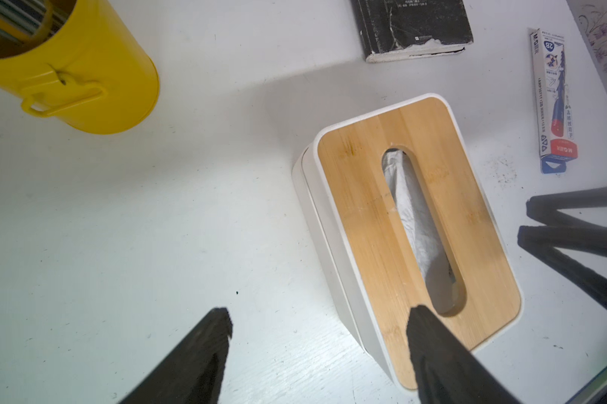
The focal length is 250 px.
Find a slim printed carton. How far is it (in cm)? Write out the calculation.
Position in the image: (555, 101)
Edges: (548, 32), (560, 172)
Span in the image = √((560 − 548)² + (172 − 32)²) = 141 px
Physical span ≈ 19.7 cm
Depth = focal length × physical span ÷ span in the image = 250 × 19.7 ÷ 141 = 34.9 cm
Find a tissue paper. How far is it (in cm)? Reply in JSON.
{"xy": [414, 218], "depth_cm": 21.5}
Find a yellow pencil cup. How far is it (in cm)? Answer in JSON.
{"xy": [93, 69], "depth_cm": 16.5}
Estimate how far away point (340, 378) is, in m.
0.253
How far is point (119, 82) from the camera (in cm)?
19.2
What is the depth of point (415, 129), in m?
0.192
